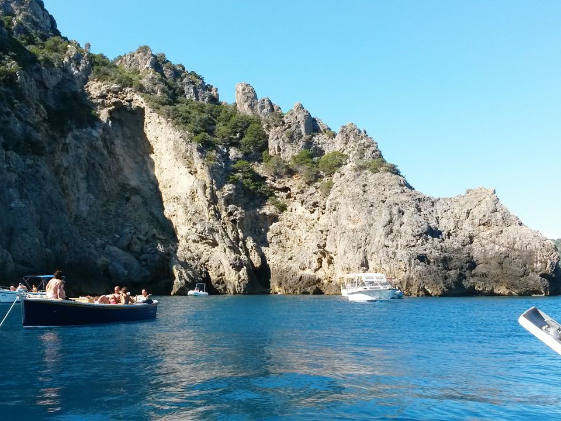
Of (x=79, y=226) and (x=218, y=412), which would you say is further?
(x=79, y=226)

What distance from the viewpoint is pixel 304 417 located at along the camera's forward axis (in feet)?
35.9

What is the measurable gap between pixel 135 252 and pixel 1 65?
2388cm

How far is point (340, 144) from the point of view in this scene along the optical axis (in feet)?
260

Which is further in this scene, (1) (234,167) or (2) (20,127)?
(1) (234,167)

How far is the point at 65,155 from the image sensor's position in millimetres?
63088

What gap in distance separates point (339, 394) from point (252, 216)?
5921cm

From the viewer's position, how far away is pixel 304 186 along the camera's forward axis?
75.4 metres

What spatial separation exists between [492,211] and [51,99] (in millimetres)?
52049

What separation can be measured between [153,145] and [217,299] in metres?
27.8

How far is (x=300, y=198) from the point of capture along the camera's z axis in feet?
245

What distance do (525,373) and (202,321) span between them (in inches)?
713

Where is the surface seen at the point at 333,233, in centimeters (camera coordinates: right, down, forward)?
(628, 266, 6860)

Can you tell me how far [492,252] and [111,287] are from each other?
40815 mm

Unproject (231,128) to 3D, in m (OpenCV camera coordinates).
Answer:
(-6.71, -11.26, 78.81)

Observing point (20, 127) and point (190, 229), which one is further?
point (190, 229)

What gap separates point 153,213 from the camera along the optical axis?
224 ft

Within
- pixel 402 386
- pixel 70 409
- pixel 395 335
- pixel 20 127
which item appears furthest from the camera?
pixel 20 127

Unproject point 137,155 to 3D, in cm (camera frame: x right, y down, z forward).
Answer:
(-1825, -698, 7275)

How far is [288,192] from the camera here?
248ft

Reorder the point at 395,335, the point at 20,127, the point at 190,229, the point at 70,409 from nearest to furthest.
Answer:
the point at 70,409 → the point at 395,335 → the point at 20,127 → the point at 190,229

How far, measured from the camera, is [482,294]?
2550 inches

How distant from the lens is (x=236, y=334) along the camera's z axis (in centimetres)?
2478
